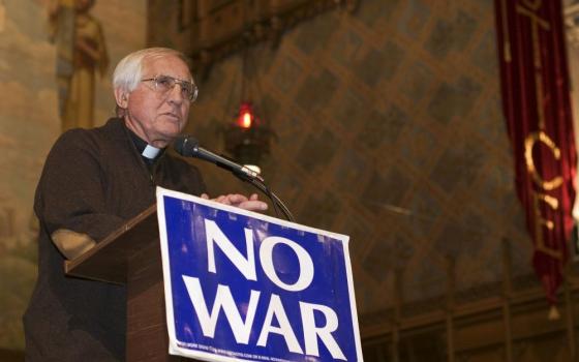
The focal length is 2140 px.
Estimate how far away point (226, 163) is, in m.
5.82
